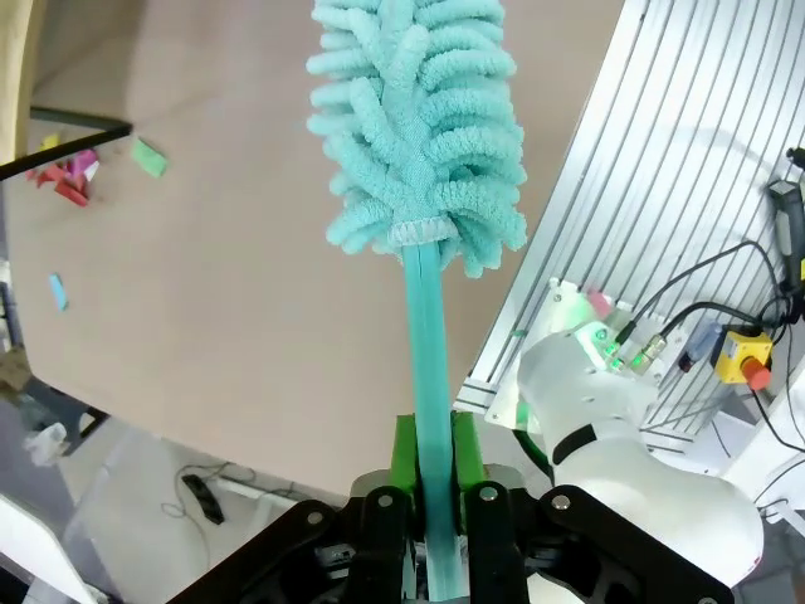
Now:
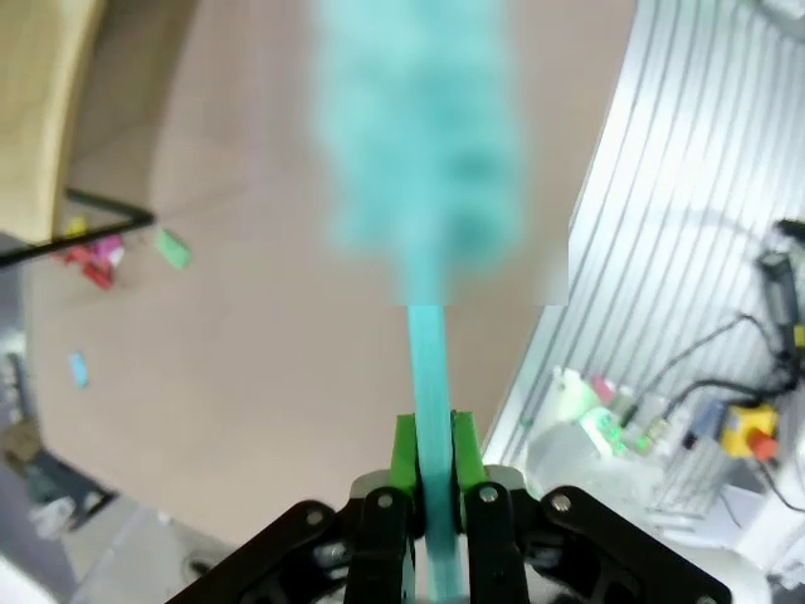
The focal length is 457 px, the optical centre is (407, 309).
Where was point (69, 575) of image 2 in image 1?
[67, 500]
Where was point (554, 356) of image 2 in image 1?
[551, 266]
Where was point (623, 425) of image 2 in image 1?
[620, 341]
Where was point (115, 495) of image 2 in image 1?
[106, 415]
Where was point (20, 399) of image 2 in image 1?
[8, 328]
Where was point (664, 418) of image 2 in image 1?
[662, 337]
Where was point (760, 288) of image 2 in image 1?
[767, 216]
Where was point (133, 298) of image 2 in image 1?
[111, 213]
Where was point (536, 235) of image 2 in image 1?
[541, 139]
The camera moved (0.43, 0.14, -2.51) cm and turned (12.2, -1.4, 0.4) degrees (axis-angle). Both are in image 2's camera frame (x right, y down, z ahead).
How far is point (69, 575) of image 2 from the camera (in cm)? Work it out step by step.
In image 1: (67, 500)
Lens distortion: too large to triangulate
Depth by eye ≈ 199.5 cm
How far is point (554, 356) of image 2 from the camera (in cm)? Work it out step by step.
In image 1: (551, 266)
Lens distortion: small
Without the rotation = (551, 266) rotated by (-12.2, 1.4, -0.4) degrees = (564, 363)
Shift in x = 564 - 554 = 10 px
Pixels from centre = 564 - 407 = 157 px
Depth = (focal length × move right - pixels from centre × move ahead) / shift = (457 × 0.43 - 157 × (-2.51)) / 10 = (196.51 - (-394.07)) / 10 = 590.58 / 10 = 59.1 cm
